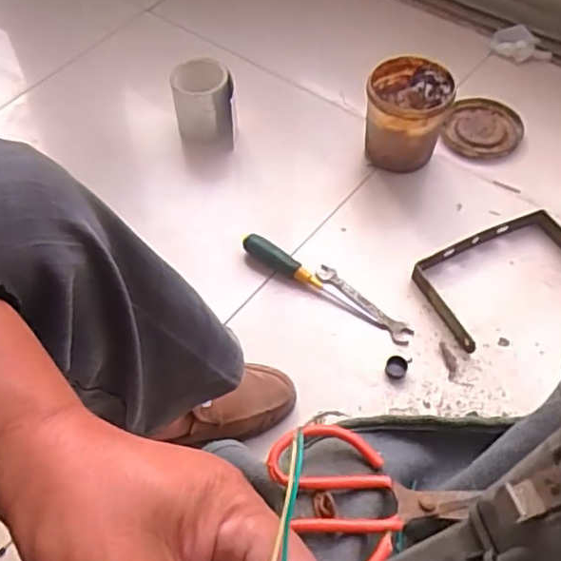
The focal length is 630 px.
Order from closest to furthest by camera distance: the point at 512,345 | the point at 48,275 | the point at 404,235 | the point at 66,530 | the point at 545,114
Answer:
the point at 66,530, the point at 48,275, the point at 512,345, the point at 404,235, the point at 545,114

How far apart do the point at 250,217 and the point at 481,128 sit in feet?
1.300

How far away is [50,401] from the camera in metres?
0.248

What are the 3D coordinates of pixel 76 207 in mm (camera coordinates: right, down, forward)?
(-126, -45, 382)

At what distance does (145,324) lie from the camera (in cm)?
54.5

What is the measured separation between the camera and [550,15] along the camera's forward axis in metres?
1.160

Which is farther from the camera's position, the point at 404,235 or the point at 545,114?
the point at 545,114

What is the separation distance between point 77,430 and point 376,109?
762 millimetres

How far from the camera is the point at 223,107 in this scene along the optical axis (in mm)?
1022

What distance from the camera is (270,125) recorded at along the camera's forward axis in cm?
115.8

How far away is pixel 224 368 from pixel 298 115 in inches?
25.00

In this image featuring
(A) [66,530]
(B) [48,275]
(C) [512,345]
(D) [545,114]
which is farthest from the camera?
(D) [545,114]

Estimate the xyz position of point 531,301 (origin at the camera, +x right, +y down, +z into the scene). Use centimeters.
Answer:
(32.7, 2.8, 85.4)

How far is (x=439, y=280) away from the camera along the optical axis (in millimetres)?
894

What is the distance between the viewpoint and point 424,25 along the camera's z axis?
123.5 centimetres

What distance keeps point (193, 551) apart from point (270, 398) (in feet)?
1.762

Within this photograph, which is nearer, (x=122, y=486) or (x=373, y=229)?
(x=122, y=486)

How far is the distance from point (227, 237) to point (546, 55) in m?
0.626

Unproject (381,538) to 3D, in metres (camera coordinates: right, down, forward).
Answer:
(0.064, 0.163, 0.406)

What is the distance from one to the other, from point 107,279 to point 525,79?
2.964 ft

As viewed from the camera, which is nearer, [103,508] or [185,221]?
[103,508]

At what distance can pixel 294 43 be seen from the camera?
1.275 meters

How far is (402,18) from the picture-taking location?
127.3 centimetres
